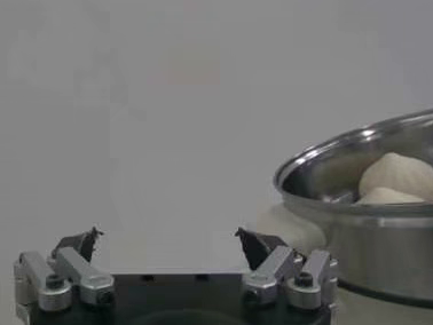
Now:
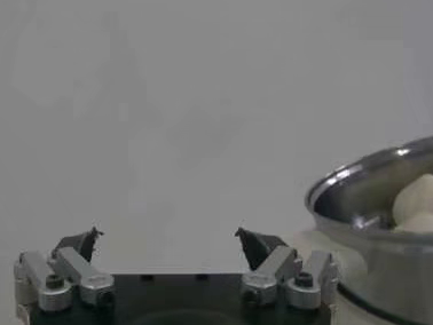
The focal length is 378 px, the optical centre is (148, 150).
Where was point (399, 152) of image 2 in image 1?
[364, 133]
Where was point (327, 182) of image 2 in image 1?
[295, 162]
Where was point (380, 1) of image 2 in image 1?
out of view
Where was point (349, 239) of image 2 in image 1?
[312, 214]
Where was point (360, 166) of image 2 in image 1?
[327, 146]
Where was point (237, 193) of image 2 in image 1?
[216, 174]
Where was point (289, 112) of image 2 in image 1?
[266, 94]
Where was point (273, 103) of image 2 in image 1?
[251, 85]
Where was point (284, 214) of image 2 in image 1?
[261, 193]
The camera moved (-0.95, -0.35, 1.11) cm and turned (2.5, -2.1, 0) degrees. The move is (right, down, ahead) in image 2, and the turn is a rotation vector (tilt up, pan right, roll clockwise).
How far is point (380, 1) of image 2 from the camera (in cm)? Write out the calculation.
In image 1: out of view, so can't triangulate
Depth ≈ 64.0 cm
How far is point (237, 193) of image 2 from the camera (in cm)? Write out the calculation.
In image 1: (216, 174)
Lens distortion: small
Corrected for the turn = (216, 174) rotated by (-2.5, 2.1, 0) degrees = (231, 191)
Disparity in x = 231 - 237 = -6 px, too small to triangulate
Depth ≈ 64.9 cm
